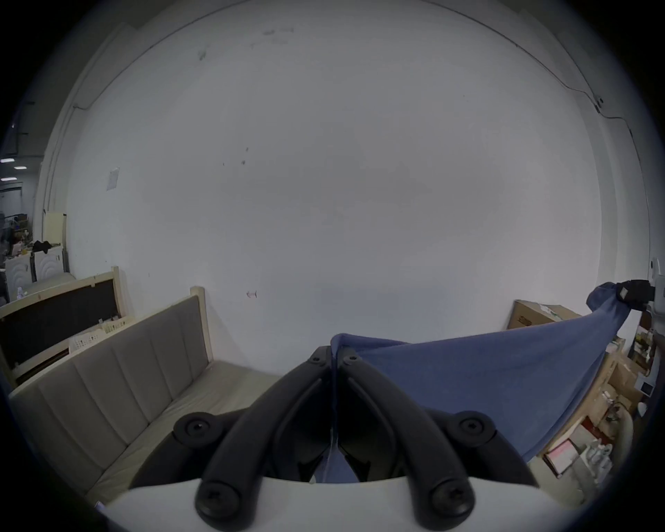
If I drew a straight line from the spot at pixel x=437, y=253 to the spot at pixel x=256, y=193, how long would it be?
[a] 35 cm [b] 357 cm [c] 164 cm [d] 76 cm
[d]
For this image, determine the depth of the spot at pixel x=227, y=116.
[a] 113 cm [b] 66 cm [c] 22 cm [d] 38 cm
[b]
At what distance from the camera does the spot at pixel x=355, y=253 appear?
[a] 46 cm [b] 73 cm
[b]
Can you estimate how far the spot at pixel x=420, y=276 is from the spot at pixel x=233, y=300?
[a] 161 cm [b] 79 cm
[b]
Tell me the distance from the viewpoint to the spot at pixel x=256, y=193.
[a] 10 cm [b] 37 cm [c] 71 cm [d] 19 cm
[c]
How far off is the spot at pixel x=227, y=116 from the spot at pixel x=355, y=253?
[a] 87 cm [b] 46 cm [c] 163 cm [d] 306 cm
[a]
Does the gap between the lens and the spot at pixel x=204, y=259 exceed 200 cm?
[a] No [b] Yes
[a]
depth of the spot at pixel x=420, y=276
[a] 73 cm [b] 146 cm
[a]
